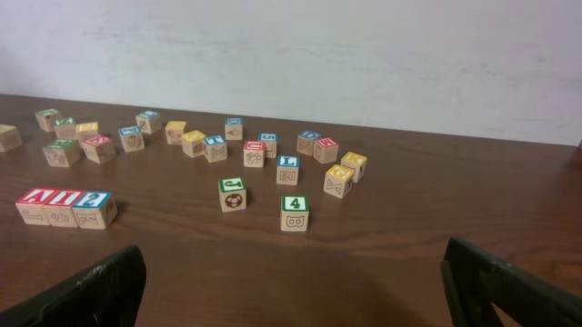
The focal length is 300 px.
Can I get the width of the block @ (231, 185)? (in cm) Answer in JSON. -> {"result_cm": 3.1}
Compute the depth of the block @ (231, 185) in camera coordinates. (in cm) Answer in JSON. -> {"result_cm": 36.0}
